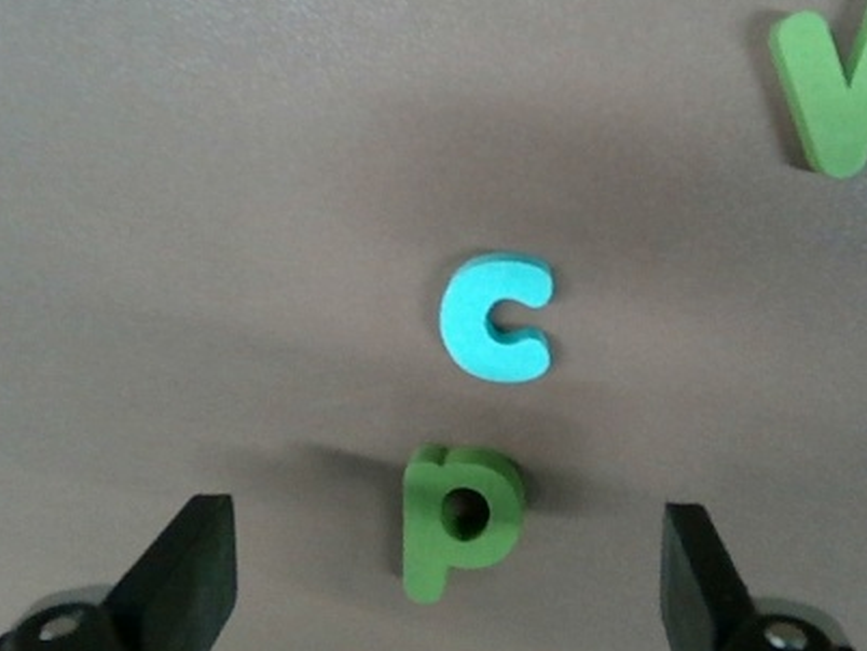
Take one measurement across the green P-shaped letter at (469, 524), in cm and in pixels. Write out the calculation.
Real size ≈ 2.4 cm
Endpoints: (404, 524), (520, 524)
Apparent size = 520 - 404 = 116 px
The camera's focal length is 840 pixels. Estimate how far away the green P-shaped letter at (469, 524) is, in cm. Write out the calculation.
Depth = focal length × real size / apparent size = 840 × 2.4 / 116 = 17.4 cm
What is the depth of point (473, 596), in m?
0.183
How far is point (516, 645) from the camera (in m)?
0.185
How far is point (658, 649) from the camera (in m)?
0.185
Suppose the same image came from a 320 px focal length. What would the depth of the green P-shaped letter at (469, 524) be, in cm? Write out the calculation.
Depth = focal length × real size / apparent size = 320 × 2.4 / 116 = 6.6 cm
